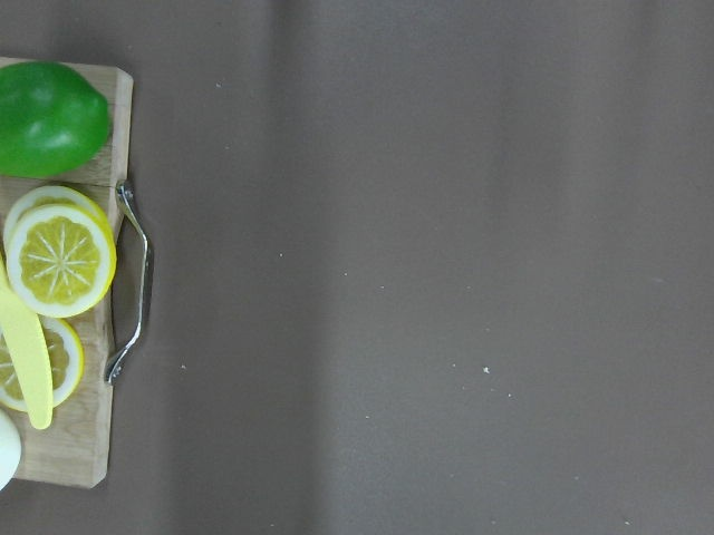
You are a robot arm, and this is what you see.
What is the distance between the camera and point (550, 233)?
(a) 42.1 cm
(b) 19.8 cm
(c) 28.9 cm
c

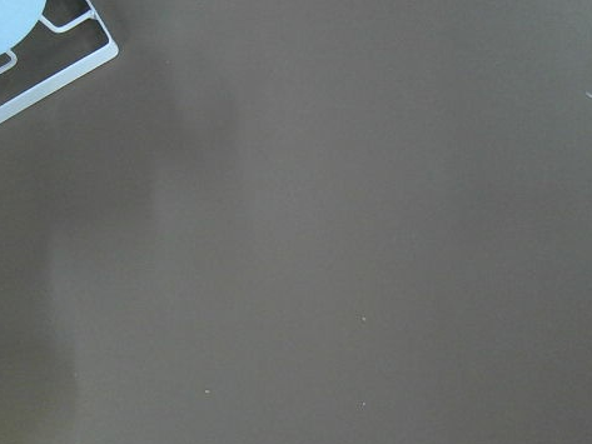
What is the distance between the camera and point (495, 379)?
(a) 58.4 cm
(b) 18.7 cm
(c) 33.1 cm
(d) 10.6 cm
c

